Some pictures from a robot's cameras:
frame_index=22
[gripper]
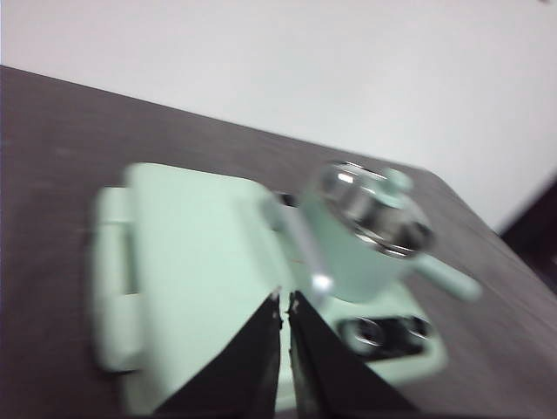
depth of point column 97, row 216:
14 inches
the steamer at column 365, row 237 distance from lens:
15 inches
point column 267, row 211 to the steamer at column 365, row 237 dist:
4 inches
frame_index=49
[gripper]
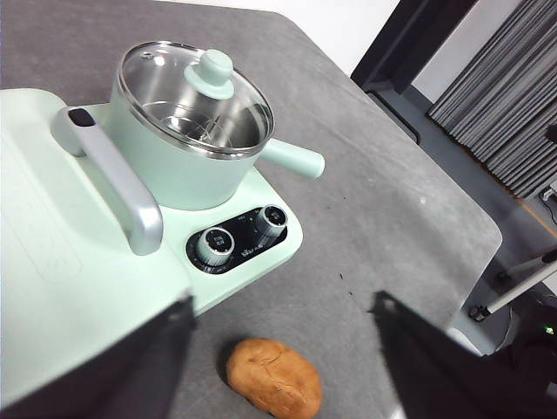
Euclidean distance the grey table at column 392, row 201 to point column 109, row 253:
21 inches
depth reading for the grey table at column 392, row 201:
29 inches
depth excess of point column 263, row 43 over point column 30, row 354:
25 inches
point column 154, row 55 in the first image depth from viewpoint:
26 inches
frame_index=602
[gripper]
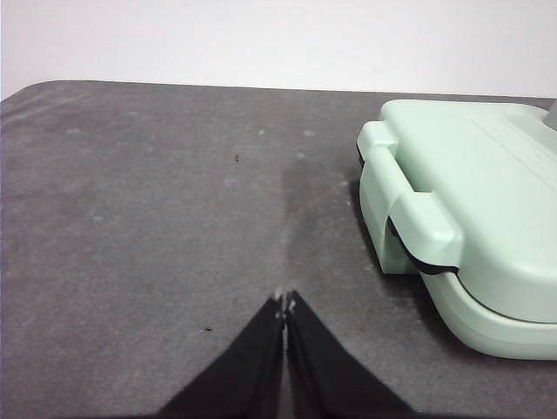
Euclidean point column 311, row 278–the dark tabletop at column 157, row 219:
6 inches
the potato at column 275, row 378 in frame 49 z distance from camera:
14 inches
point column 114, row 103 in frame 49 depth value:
14 inches
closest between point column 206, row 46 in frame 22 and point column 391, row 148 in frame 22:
point column 206, row 46 in frame 22
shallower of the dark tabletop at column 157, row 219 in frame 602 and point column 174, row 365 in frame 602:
point column 174, row 365 in frame 602
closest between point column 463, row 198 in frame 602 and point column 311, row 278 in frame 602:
point column 463, row 198 in frame 602
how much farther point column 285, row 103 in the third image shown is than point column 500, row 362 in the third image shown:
15 inches
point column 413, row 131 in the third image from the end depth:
40 inches
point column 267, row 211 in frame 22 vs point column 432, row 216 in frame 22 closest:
point column 267, row 211 in frame 22
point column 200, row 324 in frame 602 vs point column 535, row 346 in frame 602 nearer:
point column 535, row 346 in frame 602
